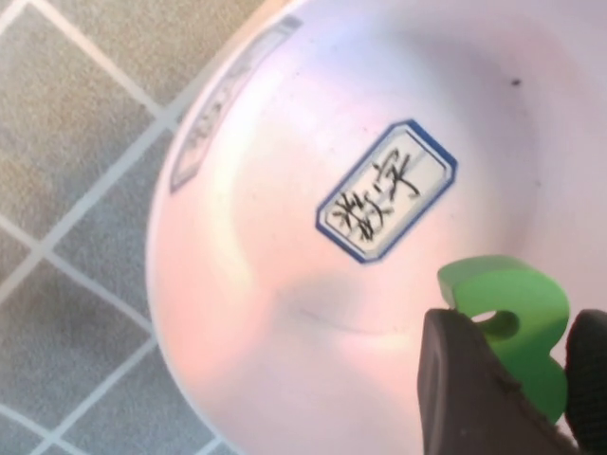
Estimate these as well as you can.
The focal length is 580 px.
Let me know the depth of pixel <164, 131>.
6.3 in
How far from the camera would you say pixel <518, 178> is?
6.9 in
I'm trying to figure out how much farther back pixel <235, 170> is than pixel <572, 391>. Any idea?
1.9 in
